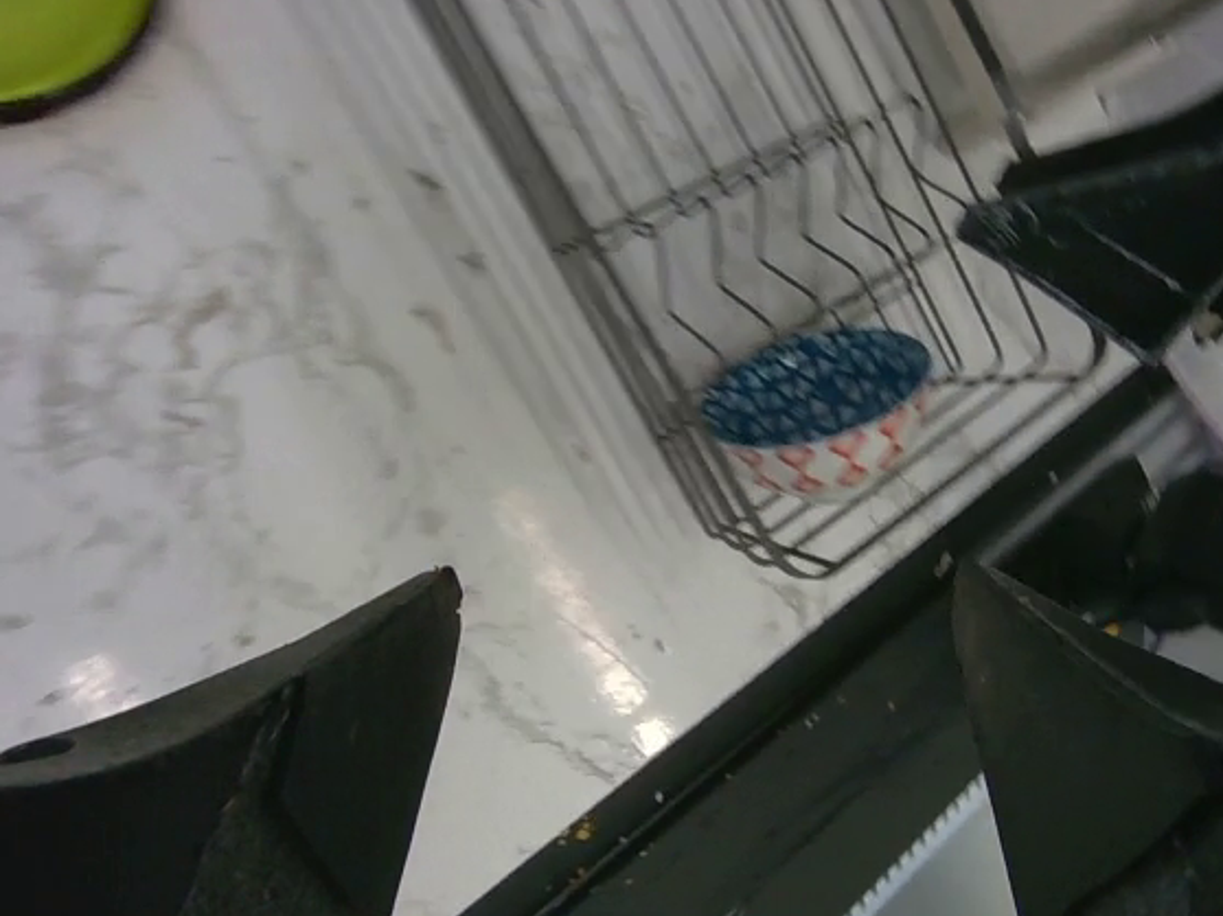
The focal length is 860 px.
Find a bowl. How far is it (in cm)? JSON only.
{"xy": [820, 410], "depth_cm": 47.6}
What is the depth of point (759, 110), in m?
0.516
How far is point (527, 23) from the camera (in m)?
0.455
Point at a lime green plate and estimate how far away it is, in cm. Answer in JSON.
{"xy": [75, 1], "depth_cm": 34.1}
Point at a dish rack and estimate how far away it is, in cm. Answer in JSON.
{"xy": [717, 121], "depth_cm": 50.3}
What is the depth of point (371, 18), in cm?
41.8
